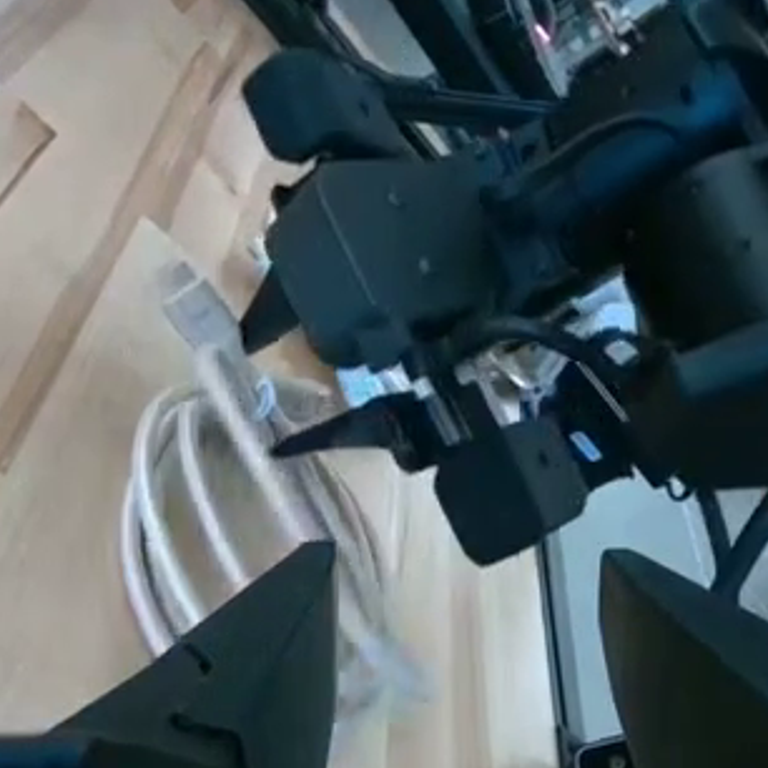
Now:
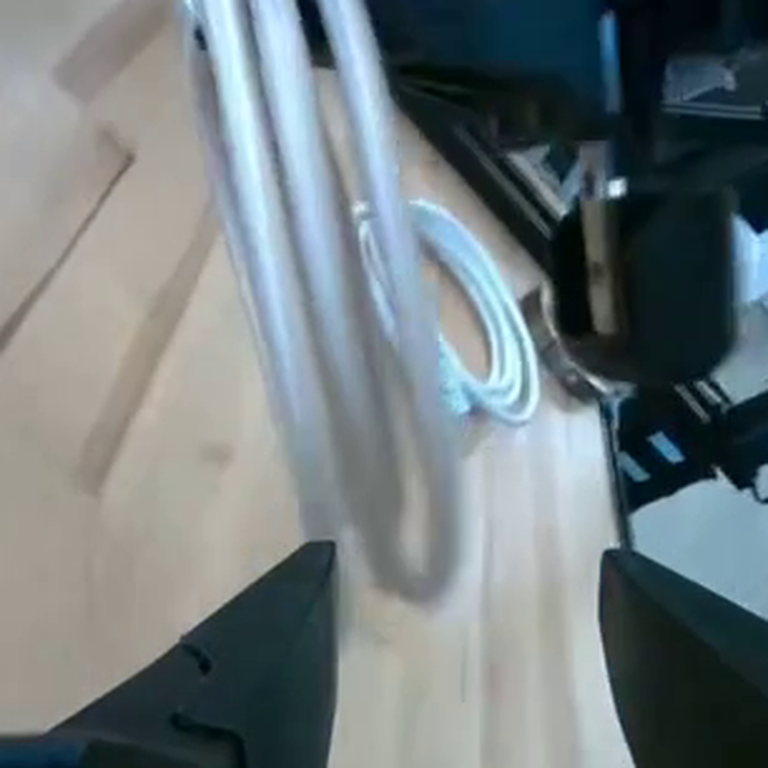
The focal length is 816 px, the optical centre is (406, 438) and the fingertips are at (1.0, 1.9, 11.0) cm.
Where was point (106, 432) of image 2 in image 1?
[19, 403]
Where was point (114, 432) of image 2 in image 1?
[26, 404]
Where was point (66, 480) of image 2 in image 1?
out of view
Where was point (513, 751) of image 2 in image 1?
[422, 734]
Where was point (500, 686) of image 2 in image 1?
[412, 673]
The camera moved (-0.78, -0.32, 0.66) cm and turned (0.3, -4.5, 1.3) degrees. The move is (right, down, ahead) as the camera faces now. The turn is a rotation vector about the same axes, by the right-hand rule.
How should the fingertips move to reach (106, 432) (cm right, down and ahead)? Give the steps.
Same point in image 1: (19, 403)
Lens distortion: small, but the shift is too small to rely on once the turn is undone
Estimated depth ≈ 24.9 cm
Right of the camera = (x - centre x) × depth / focal length = (106 - 406) × 24.9 / 816 = -9.2 cm
Down from the camera = (y - centre y) × depth / focal length = (432 - 438) × 24.9 / 816 = -0.2 cm
Offset = (right, down, depth) - fingertips = (-9.2, -0.2, 24.9) - (1.0, 1.9, 11.0) = (-10.2, -2.1, 13.9) cm
Would the fingertips close on that exact spot? no
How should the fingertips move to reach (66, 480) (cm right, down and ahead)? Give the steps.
Same point in image 1: out of view, so can't triangulate
Estimated depth ≈ 23.1 cm
Right of the camera = (x - centre x) × depth / focal length = (66 - 406) × 23.1 / 816 = -9.6 cm
Down from the camera = (y - centre y) × depth / focal length = (480 - 438) × 23.1 / 816 = 1.2 cm
Offset = (right, down, depth) - fingertips = (-9.6, 1.2, 23.1) - (1.0, 1.9, 11.0) = (-10.6, -0.7, 12.1) cm
Would the fingertips close on that exact spot? no
